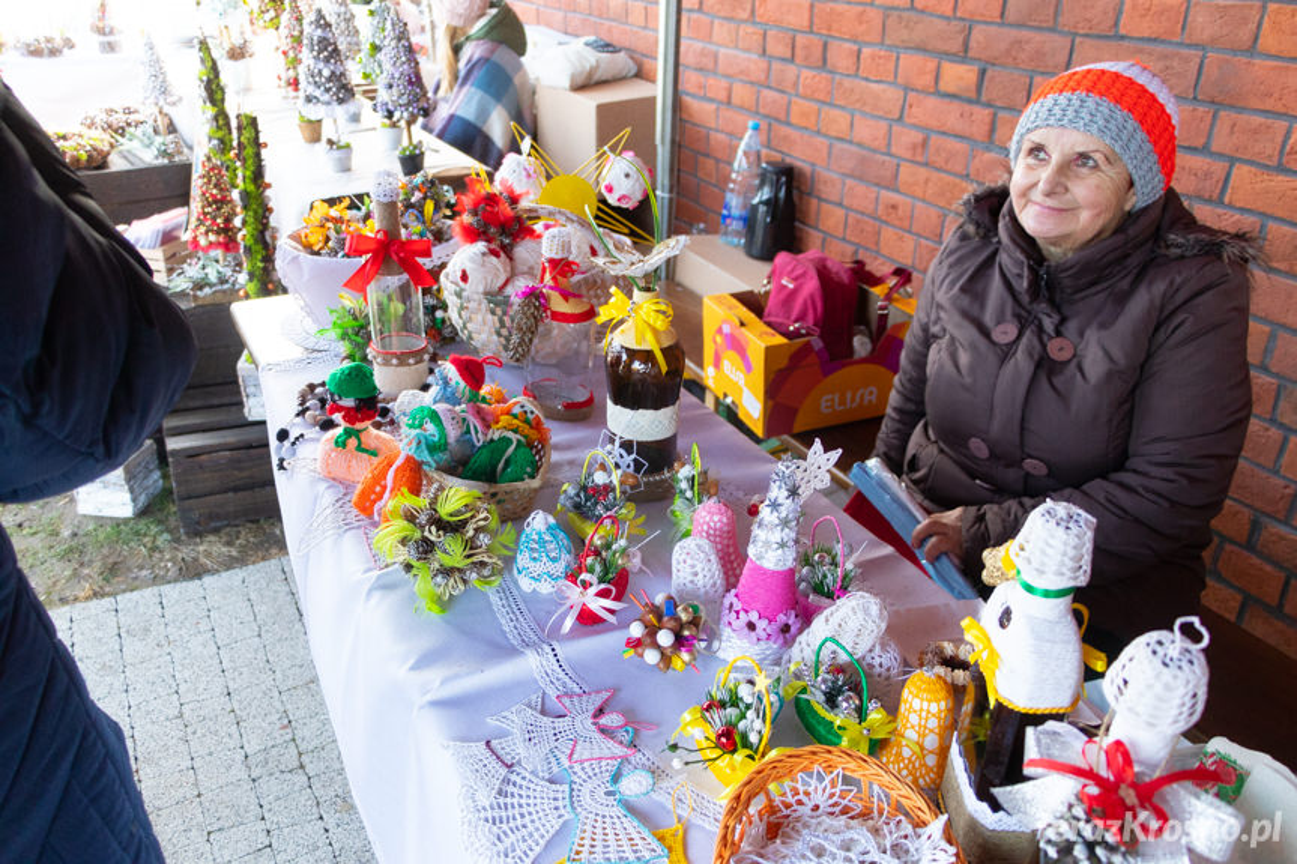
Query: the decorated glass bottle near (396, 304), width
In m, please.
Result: 0.07 m
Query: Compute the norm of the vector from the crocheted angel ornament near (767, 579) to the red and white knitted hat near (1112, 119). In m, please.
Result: 0.75 m
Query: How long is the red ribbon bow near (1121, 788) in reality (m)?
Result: 0.14 m
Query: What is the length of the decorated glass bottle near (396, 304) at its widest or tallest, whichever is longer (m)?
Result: 0.31 m
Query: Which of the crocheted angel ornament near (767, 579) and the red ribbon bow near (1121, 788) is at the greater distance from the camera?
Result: The crocheted angel ornament
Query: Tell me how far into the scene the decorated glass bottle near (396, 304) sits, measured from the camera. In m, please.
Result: 1.65 m
